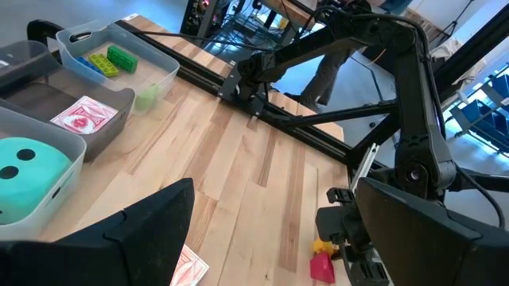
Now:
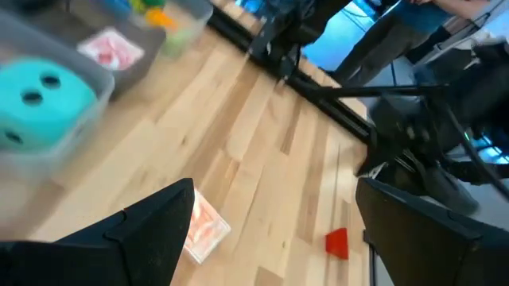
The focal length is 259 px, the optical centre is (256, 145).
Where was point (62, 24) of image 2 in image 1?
[42, 97]
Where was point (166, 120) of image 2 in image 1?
[142, 170]
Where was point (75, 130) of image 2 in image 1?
[50, 195]
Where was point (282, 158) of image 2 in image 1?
[260, 191]
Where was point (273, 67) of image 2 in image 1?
[244, 105]
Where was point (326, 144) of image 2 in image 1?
[304, 171]
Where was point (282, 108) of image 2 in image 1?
[257, 142]
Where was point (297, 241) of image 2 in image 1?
[281, 271]
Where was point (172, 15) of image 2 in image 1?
[145, 72]
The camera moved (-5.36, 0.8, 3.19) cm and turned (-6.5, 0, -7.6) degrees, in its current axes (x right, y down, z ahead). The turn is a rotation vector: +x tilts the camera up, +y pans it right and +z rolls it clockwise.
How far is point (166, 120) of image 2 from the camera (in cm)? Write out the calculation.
Same point in image 1: (142, 170)
Lens distortion: small
Without the rotation = (142, 170) rotated by (6.5, 0, 7.6) degrees = (142, 125)
Parallax in x = 142 - 166 = -24 px
Pixels from centre = 142 - 256 = -114 px
Depth = (focal length * move right - pixels from centre * move ahead) / parallax = (259 * (-5.36) - (-114) * 3.19) / (-24) = (-1388.24 - (-363.66)) / (-24) = -1024.58 / (-24) = 42.7 cm
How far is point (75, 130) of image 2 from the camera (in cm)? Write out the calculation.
Same point in image 1: (50, 195)
Lens distortion: small
Without the rotation = (50, 195) rotated by (6.5, 0, 7.6) degrees = (49, 138)
Parallax in x = 49 - 75 = -26 px
Pixels from centre = 49 - 256 = -207 px
Depth = (focal length * move right - pixels from centre * move ahead) / parallax = (259 * (-5.36) - (-207) * 3.19) / (-26) = (-1388.24 - (-660.33)) / (-26) = -727.91 / (-26) = 28.0 cm
